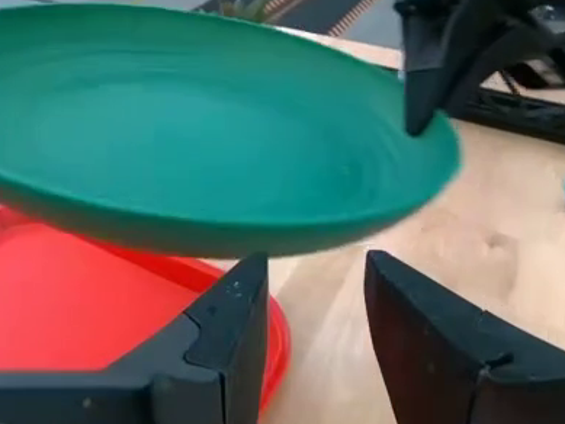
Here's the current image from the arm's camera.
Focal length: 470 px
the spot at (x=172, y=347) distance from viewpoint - 6.3cm
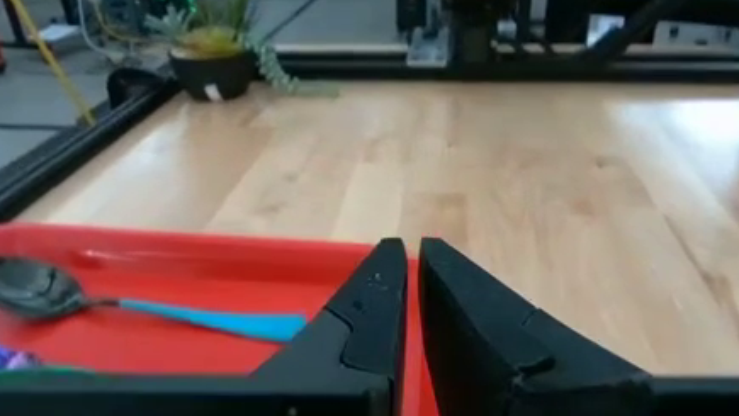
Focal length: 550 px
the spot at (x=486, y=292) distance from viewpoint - 8.2cm
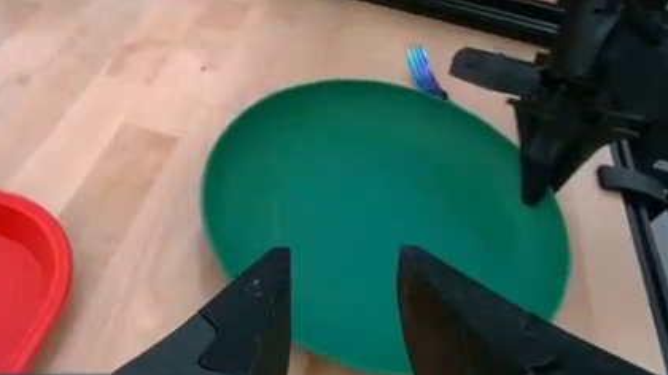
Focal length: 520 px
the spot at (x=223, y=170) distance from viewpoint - 37.4cm
